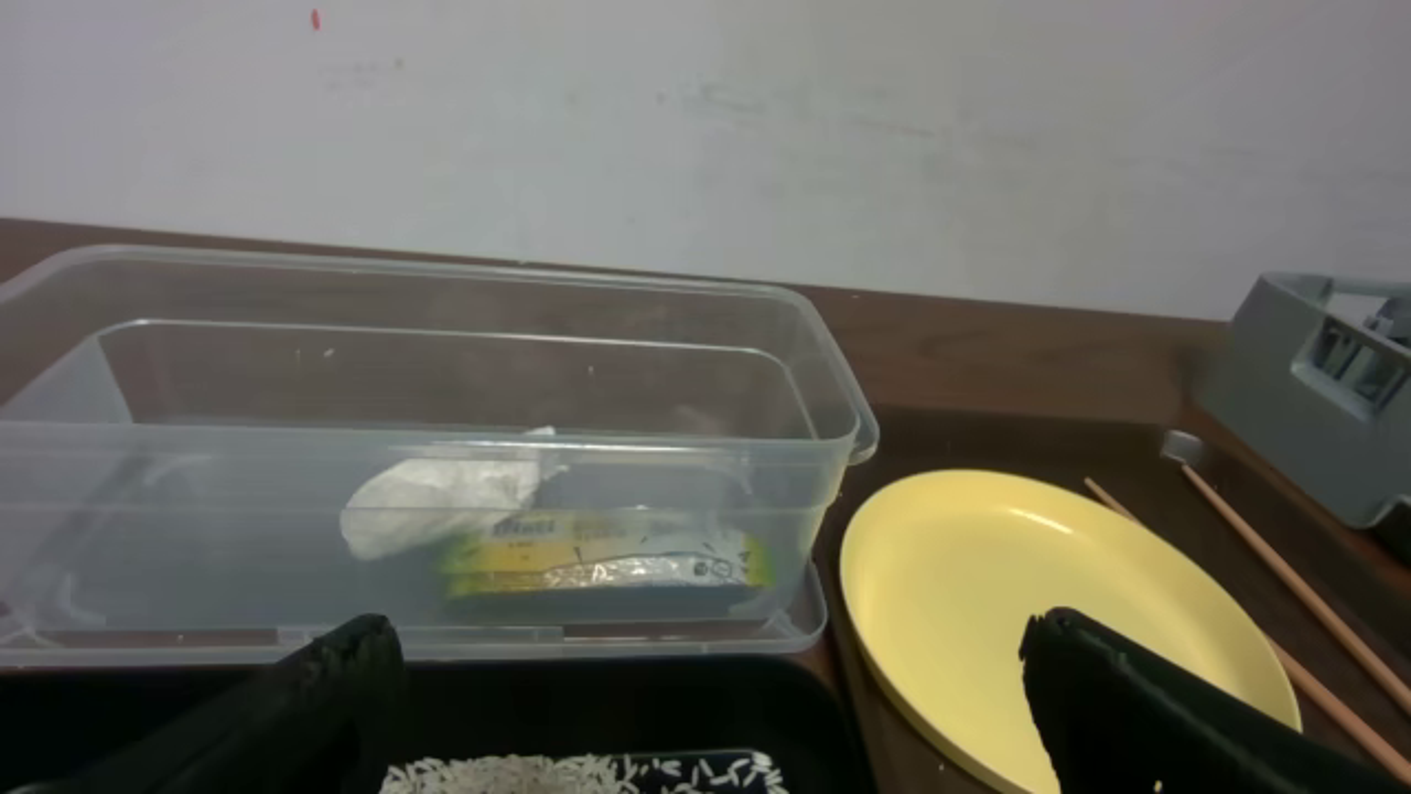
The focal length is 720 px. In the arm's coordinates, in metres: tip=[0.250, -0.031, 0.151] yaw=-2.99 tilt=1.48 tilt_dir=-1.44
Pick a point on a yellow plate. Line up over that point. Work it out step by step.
Yellow plate: pixel (977, 548)
Spot straight below the gripper: below the image
Gap right in the image ≈ 0.159 m
Gap up in the image ≈ 0.201 m
Image right, in the arm's axes = (cos(yaw), sin(yaw)) = (cos(-2.99), sin(-2.99)) = (-0.989, -0.151)
Image up, in the arm's axes = (-sin(yaw), cos(yaw)) = (0.151, -0.989)
Move = gap right × image right + gap up × image up = 0.159 × (-0.989, -0.151) + 0.201 × (0.151, -0.989) = (-0.127, -0.223) m
Target = tip + move = (0.250, -0.031) + (-0.127, -0.223) = (0.123, -0.254) m
Distance to move = √((-0.127)² + (-0.223)²) = 0.257 m
Already lined up (within 0.02 m)? 0.257 ≥ 0.02, so no
